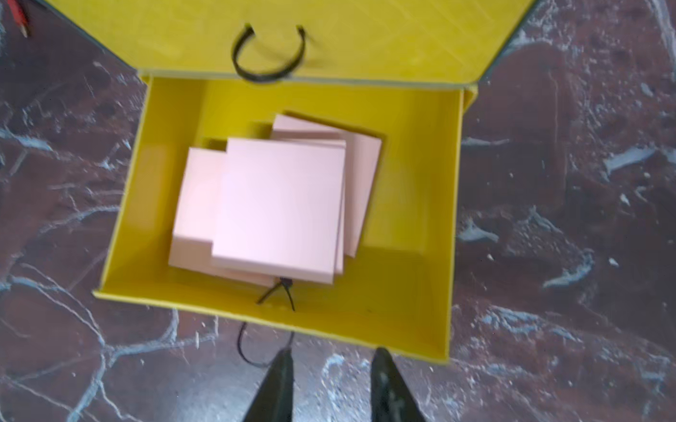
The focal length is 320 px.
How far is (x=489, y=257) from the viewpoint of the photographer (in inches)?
8.79

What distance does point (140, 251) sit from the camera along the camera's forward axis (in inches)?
8.01

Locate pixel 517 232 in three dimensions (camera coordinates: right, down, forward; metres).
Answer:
(0.120, 0.012, 0.223)

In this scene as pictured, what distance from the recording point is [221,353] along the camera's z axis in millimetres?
231

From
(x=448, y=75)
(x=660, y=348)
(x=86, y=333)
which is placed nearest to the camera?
(x=448, y=75)

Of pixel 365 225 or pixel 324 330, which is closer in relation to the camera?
pixel 324 330

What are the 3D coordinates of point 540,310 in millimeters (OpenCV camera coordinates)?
(129, 58, 217)

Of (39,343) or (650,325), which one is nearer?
(650,325)

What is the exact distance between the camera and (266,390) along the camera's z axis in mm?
80

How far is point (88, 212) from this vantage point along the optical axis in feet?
0.825

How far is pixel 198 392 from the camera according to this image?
0.229 m

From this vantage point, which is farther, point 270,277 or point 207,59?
point 270,277

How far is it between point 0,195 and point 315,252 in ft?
0.898

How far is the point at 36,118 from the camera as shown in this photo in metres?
0.266

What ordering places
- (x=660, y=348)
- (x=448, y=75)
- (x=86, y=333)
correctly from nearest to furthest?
(x=448, y=75) → (x=660, y=348) → (x=86, y=333)

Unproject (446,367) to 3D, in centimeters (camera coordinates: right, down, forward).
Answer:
(6.9, 9.2, 21.8)

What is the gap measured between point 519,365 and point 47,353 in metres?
0.327

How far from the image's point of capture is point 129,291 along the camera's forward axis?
18.0cm

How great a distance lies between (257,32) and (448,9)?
76 millimetres

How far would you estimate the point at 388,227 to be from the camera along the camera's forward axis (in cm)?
22.9

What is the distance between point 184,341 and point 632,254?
30.4 centimetres

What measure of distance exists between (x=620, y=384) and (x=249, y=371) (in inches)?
9.07

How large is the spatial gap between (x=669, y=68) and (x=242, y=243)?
0.317 m
